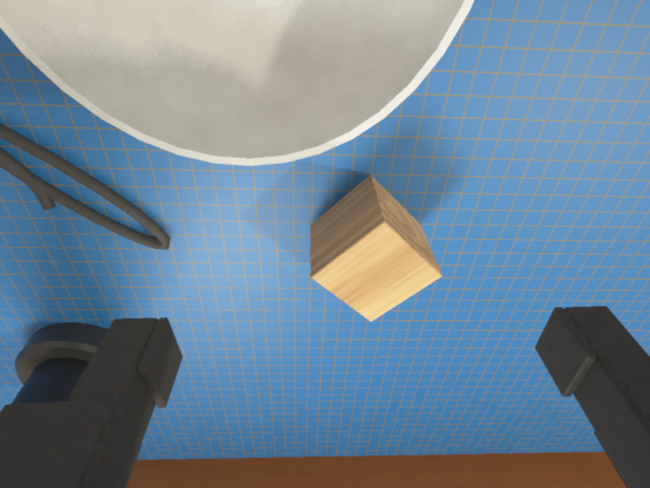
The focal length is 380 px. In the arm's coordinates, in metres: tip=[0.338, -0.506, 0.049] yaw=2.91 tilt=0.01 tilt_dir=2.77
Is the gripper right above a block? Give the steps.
Block: pixel (371, 251)
Spot straight below the gripper: (335, 152)
Offset right in the image ≈ 0.016 m
Offset up in the image ≈ -0.031 m
Image right, in the arm's axes = (cos(yaw), sin(yaw)) = (cos(2.91), sin(2.91)) = (-0.973, 0.230)
Image up, in the arm's axes = (-sin(yaw), cos(yaw)) = (-0.230, -0.973)
Move = offset right * image right + offset up * image up = 0.016 * (-0.973, 0.230) + (-0.031) * (-0.230, -0.973) = (-0.008, 0.034) m
Target = tip + move = (0.338, -0.506) + (-0.008, 0.034) = (0.330, -0.472) m
Length of the move = sqrt((-0.008)^2 + 0.034^2) = 0.035 m
Lined up (within 0.02 m)? 0.035 >= 0.02, so no
